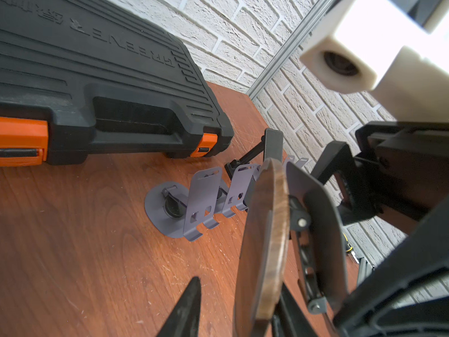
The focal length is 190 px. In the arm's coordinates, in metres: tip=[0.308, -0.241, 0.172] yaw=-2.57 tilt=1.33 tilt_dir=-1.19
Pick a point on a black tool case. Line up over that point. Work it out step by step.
Black tool case: at (73, 65)
Where the gripper would land: (135, 329)
Gap right in the image ≈ -0.164 m
Gap up in the image ≈ 0.194 m
Image right, in the arm's axes = (cos(yaw), sin(yaw)) = (cos(-2.57), sin(-2.57)) = (-0.841, -0.541)
Image up, in the arm's axes = (-sin(yaw), cos(yaw)) = (0.541, -0.841)
Move = gap right × image right + gap up × image up = -0.164 × (-0.841, -0.541) + 0.194 × (0.541, -0.841) = (0.243, -0.074) m
Target = tip + move = (0.308, -0.241) + (0.243, -0.074) = (0.551, -0.315) m
Distance to move = √(0.243² + (-0.074)²) = 0.254 m
Lined up before moving (within 0.02 m)? 0.254 ≥ 0.02, so no
